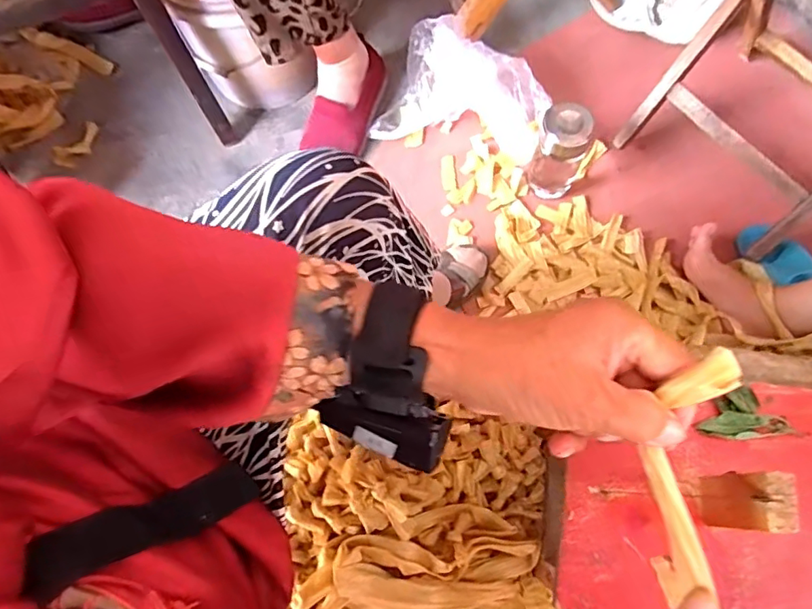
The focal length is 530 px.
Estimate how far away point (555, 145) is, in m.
0.78
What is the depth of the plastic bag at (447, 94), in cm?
83.4
